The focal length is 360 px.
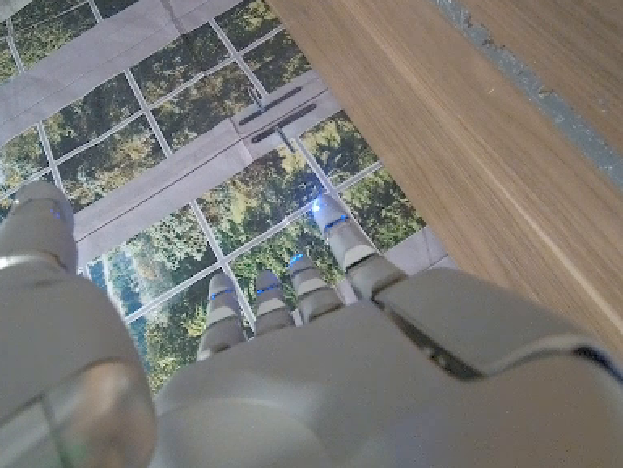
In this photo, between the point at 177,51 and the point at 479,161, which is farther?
the point at 177,51

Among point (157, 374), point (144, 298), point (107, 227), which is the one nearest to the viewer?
point (157, 374)

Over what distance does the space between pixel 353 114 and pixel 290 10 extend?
21.2 cm

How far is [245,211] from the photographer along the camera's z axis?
56.7 cm

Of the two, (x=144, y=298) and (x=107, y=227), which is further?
(x=107, y=227)

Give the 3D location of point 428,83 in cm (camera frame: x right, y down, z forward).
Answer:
(12.1, -14.8, 41.3)

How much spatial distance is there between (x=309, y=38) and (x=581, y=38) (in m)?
0.437

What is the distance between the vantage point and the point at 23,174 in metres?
0.608

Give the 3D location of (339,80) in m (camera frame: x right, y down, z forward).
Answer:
(0.039, -0.224, 0.592)

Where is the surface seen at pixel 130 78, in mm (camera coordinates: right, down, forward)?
(-363, -285, 681)

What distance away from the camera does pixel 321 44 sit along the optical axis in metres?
0.593

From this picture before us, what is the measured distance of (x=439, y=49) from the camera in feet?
1.229

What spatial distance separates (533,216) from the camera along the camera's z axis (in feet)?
1.214

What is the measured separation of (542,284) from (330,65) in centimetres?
40.9

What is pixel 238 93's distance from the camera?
0.653 m

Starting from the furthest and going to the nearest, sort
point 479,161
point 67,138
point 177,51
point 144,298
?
point 177,51
point 67,138
point 144,298
point 479,161

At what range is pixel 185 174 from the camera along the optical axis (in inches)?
23.43

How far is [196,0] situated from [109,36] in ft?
0.658

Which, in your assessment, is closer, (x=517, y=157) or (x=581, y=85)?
(x=581, y=85)

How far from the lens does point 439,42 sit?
1.216 feet

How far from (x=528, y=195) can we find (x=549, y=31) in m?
0.131

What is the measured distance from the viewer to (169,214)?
1.858 feet

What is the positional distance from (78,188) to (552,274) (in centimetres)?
68.2
